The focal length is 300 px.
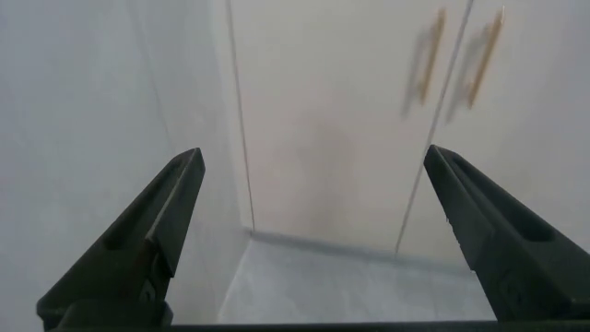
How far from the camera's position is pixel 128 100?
386mm

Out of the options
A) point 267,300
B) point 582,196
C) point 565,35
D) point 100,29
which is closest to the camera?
point 100,29

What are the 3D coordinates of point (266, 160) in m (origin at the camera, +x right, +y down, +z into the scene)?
(-0.061, -0.021, 0.701)

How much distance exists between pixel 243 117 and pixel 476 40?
445mm

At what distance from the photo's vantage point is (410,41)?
502 mm

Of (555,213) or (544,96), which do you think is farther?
(555,213)

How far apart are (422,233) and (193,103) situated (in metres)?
0.616

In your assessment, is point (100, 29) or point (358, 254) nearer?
point (100, 29)

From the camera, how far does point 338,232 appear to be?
0.799m

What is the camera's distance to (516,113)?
0.544 m

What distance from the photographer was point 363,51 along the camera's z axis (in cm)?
52.6

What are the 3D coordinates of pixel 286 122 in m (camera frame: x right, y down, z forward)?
(-0.015, -0.098, 0.636)

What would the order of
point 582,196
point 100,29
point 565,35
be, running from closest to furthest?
point 100,29, point 565,35, point 582,196

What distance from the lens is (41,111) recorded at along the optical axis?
28.3cm

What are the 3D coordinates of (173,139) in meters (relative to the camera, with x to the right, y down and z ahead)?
(-0.193, -0.047, 0.487)

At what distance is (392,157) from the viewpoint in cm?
64.0

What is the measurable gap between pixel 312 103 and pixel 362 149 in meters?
0.147

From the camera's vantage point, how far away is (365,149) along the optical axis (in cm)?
64.2

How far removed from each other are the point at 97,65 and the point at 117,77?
0.030 m

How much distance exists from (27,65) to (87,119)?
0.074 meters

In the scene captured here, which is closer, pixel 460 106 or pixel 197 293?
pixel 460 106

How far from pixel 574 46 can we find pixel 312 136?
45.4 cm

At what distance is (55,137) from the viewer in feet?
0.984
